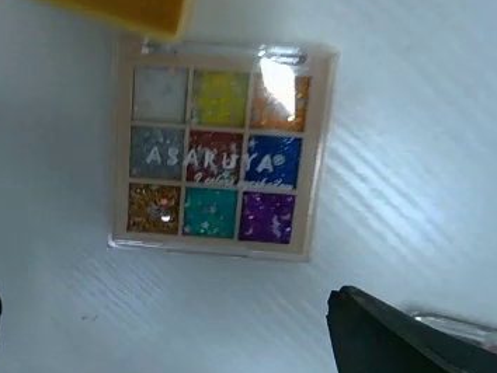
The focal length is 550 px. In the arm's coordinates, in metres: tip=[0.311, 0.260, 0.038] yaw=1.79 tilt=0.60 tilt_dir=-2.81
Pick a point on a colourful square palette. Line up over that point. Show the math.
Colourful square palette: at (221, 125)
Spot straight below the gripper: (174, 242)
Offset right in the image ~ 0.015 m
Offset up in the image ~ 0.042 m
Image right, in the arm's axes = (cos(yaw), sin(yaw)) = (cos(1.79), sin(1.79)) = (-0.217, 0.976)
Image up, in the arm's axes = (-sin(yaw), cos(yaw)) = (-0.976, -0.217)
Move = offset right * image right + offset up * image up = 0.015 * (-0.217, 0.976) + 0.042 * (-0.976, -0.217) = (-0.044, 0.006) m
Target = tip + move = (0.311, 0.260) + (-0.044, 0.006) = (0.267, 0.266) m
Distance to move = sqrt((-0.044)**2 + 0.006**2) = 0.044 m
Lined up before the move (within 0.02 m)? 0.044 >= 0.02, so no
